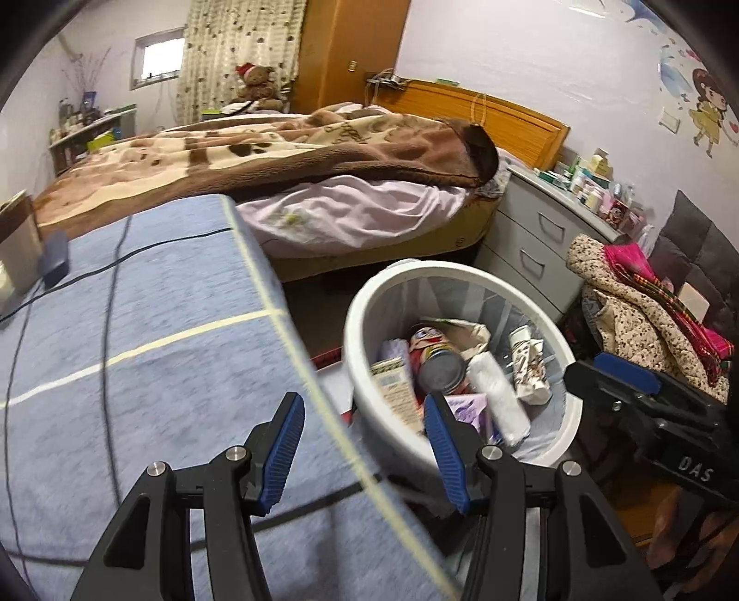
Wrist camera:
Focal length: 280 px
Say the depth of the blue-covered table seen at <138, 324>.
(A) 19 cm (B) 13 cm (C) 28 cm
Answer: (A) 19 cm
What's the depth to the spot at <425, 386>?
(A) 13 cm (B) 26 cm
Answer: (B) 26 cm
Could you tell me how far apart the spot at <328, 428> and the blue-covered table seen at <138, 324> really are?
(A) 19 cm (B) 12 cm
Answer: (A) 19 cm
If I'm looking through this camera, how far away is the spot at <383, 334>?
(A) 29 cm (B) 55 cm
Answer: (A) 29 cm
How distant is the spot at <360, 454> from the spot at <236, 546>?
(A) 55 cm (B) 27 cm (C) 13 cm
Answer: (C) 13 cm
